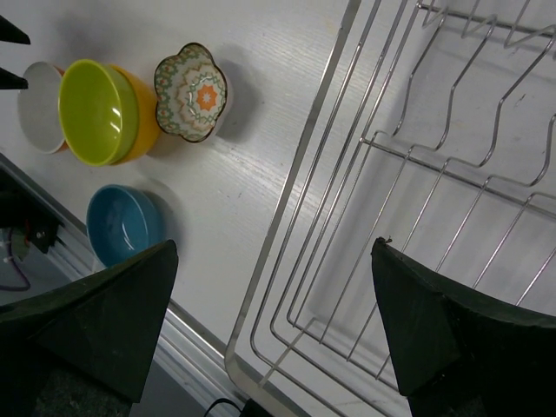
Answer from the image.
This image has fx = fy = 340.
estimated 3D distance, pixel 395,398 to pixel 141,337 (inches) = 12
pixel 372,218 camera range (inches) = 13
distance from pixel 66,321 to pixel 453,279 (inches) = 11
